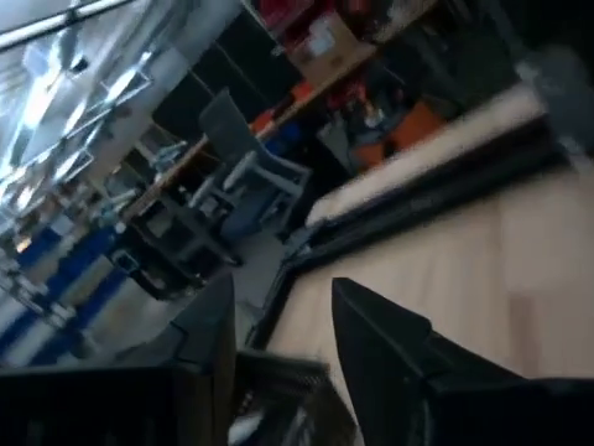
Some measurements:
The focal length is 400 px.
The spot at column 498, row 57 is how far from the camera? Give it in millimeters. Approximately 2599 mm.
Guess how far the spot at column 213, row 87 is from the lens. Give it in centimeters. About 424.1 cm.
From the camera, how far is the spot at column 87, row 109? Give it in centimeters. The spot at column 87, row 109 sits about 444.6 cm away.
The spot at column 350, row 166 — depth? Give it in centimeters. Its depth is about 289.0 cm.
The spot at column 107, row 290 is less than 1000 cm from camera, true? yes
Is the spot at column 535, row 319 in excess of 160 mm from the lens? yes
